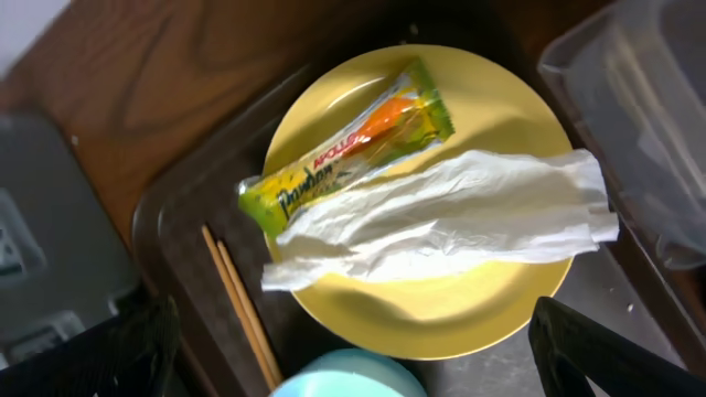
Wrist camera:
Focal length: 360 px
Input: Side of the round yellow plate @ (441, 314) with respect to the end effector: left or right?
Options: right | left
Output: right
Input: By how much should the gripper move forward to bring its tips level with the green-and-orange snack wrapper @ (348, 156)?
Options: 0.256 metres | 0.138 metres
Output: 0.138 metres
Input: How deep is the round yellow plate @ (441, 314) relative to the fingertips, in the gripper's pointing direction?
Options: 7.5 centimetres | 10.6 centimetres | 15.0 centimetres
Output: 10.6 centimetres
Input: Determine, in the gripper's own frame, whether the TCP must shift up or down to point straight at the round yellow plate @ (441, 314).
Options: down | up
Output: down
